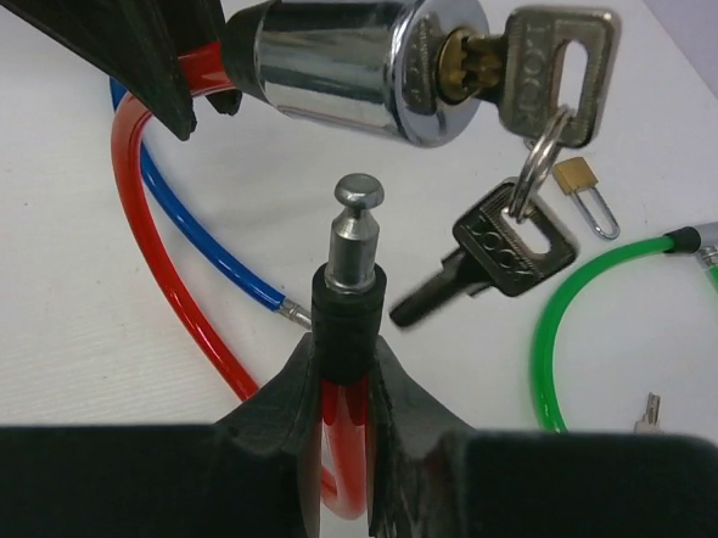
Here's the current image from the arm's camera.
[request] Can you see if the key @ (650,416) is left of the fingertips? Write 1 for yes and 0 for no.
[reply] 0
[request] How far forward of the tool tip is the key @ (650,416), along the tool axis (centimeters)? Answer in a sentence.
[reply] The remaining forward travel before the fingers are even with the key @ (650,416) is 5.4 centimeters.
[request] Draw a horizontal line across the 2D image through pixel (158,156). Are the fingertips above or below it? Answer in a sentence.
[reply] In the 2D image, the fingertips are below pixel (158,156).
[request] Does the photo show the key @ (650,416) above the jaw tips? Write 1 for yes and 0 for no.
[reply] 0.
